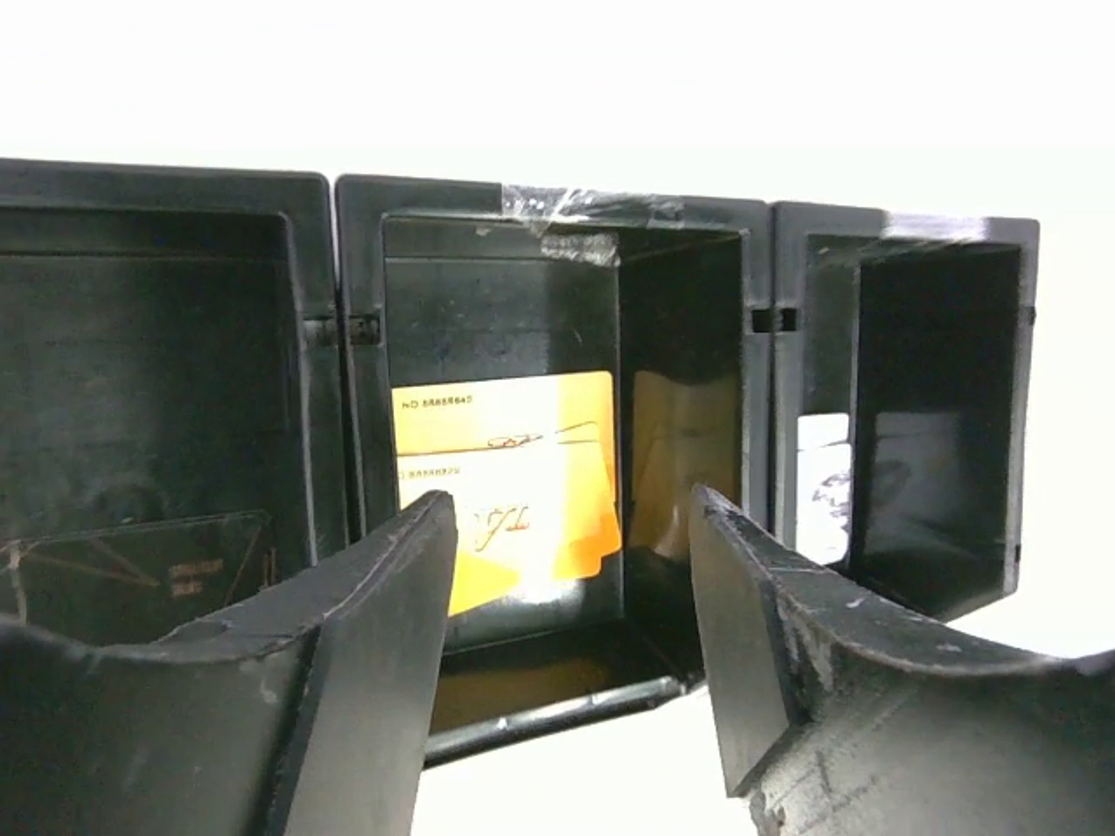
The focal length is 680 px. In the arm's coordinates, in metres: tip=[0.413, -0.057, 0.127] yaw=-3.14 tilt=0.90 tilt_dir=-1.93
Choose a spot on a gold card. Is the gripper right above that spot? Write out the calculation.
Gold card: at (551, 408)
Going straight down, the gripper lands at: (457, 460)
Gap right in the image: about 0.036 m
Gap up in the image: about 0.018 m
Image right, in the arm's axes = (cos(yaw), sin(yaw)) = (cos(-3.14), sin(-3.14)) = (-1.000, -0.002)
Image up, in the arm's axes = (-sin(yaw), cos(yaw)) = (0.002, -1.000)
Move = gap right * image right + gap up * image up = 0.036 * (-1.000, -0.002) + 0.018 * (0.002, -1.000) = (-0.036, -0.018) m
Goal = tip + move = (0.413, -0.057) + (-0.036, -0.018) = (0.377, -0.075) m
Length of the move = sqrt((-0.036)^2 + (-0.018)^2) = 0.040 m
Lined up (within 0.02 m)? 0.040 >= 0.02, so no
